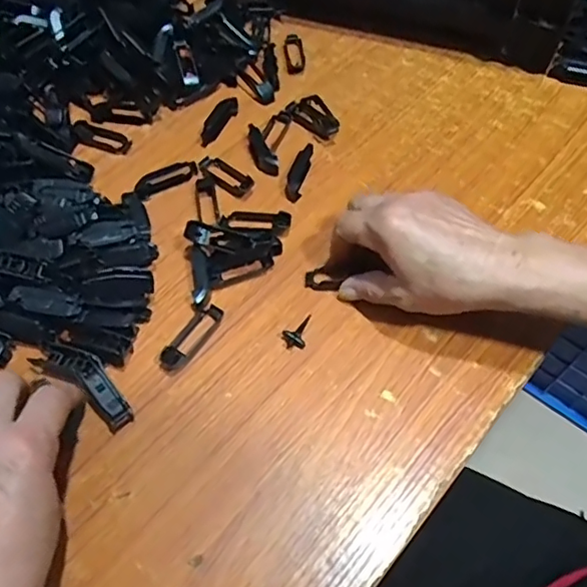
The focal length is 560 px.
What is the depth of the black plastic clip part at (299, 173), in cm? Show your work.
Endpoints: (310, 143), (290, 201)
Actual size ≈ 5.3 cm
Apparent size = √((310 − 290)² + (201 − 143)²) = 61 px
Distance from the camera = focal length × actual size / apparent size = 560 × 5.3 / 61 = 48.7 cm
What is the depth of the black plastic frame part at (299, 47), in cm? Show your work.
Endpoints: (291, 34), (298, 74)
Actual size ≈ 4.1 cm
Apparent size = √((298 − 291)² + (74 − 34)²) = 41 px
Distance from the camera = focal length × actual size / apparent size = 560 × 4.1 / 41 = 56.0 cm
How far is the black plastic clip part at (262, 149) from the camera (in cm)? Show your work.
Endpoints: (248, 127), (278, 174)
Actual size ≈ 4.9 cm
Apparent size = √((278 − 248)² + (174 − 127)²) = 56 px
Distance from the camera = focal length × actual size / apparent size = 560 × 4.9 / 56 = 49.0 cm
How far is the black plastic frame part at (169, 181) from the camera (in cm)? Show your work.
Endpoints: (133, 192), (196, 164)
Actual size ≈ 5.9 cm
Apparent size = √((196 − 133)² + (192 − 164)²) = 69 px
Distance from the camera = focal length × actual size / apparent size = 560 × 5.9 / 69 = 47.9 cm
